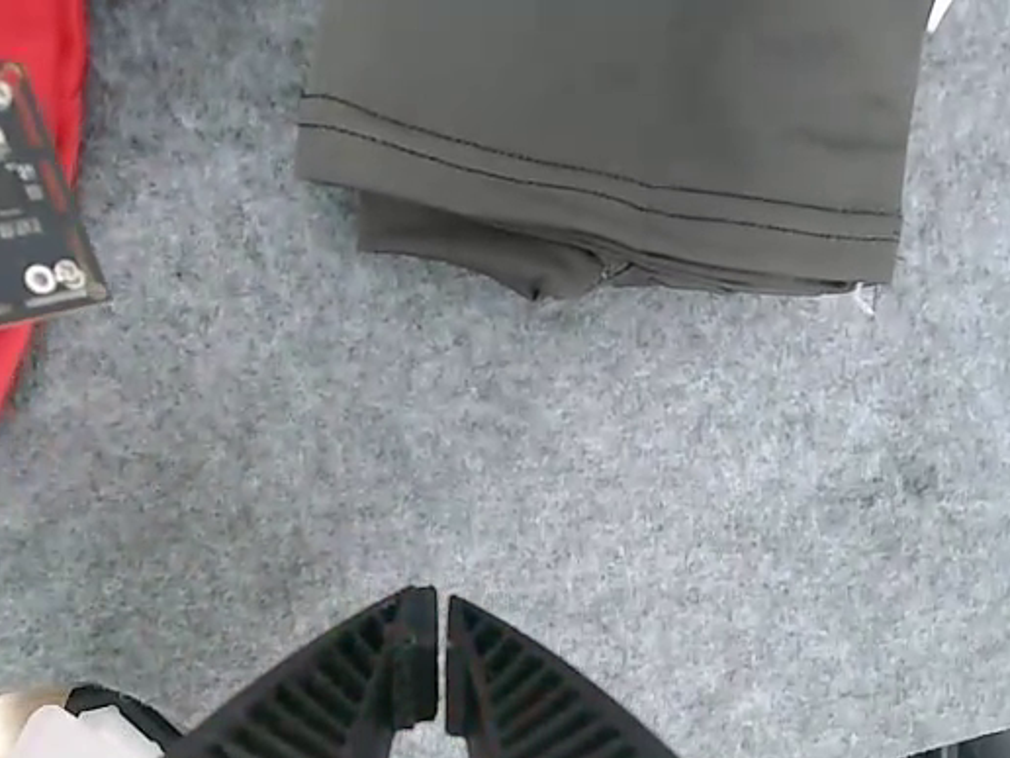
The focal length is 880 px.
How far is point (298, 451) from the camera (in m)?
0.25
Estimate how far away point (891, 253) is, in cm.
22.5
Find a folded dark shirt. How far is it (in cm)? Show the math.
Location: (617, 116)
Edge pixels: (296, 150), (907, 150)
Apparent size = 907 - 296 = 611 px
Actual size ≈ 15.4 cm
Distance from the camera = focal length · actual size / apparent size = 880 · 15.4 / 611 = 22.2 cm
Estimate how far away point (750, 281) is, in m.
0.23
